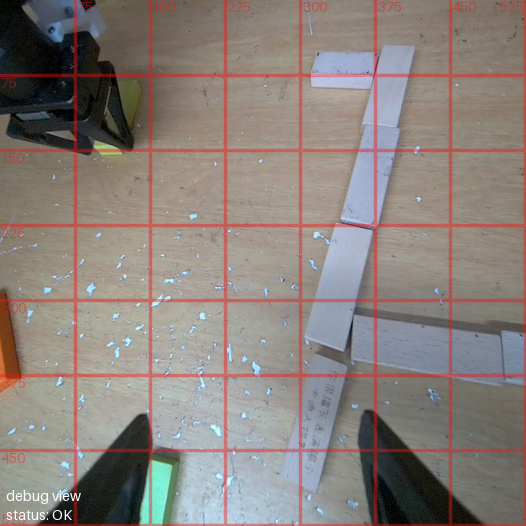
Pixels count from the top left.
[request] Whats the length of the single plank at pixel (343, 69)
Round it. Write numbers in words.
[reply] six centimetres
